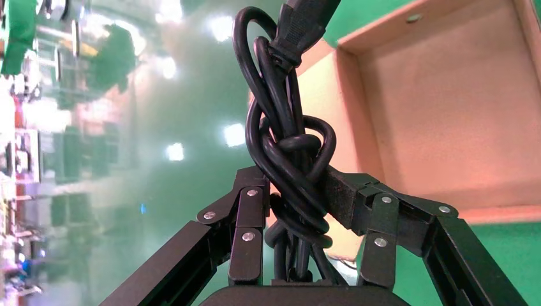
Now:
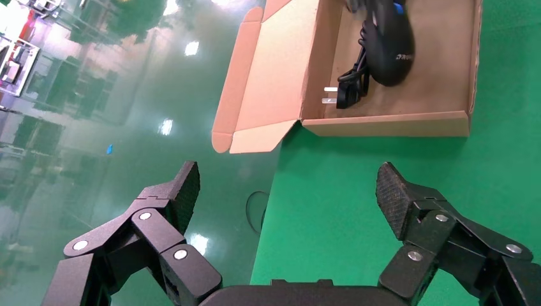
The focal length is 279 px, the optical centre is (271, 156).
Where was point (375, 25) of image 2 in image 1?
moved
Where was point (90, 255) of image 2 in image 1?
on the gripper
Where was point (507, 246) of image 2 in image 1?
on the gripper
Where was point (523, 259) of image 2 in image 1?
on the gripper
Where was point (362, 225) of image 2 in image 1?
out of view
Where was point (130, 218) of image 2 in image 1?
on the gripper
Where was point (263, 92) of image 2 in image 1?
hidden
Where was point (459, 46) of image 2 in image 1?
[506, 109]
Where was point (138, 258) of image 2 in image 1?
on the gripper
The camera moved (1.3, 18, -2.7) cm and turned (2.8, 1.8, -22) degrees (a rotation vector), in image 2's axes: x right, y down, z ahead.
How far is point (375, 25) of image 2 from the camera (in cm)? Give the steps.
In image 1: it moved, so can't triangulate
Depth ~ 29.7 cm
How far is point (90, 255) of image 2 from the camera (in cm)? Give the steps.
In image 1: it moves with the camera, so can't triangulate
Depth ~ 8.7 cm
